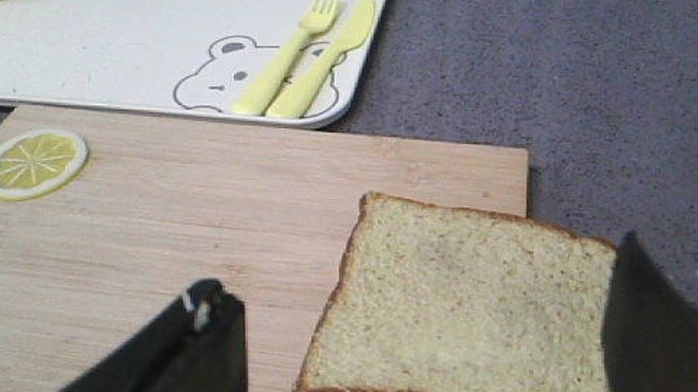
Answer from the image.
Aim at the bread image vertical direction: Down
the wooden cutting board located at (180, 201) sideways distance from gripper: Left by 5.2 inches
the bread lateral offset relative to the gripper: Right by 0.8 inches
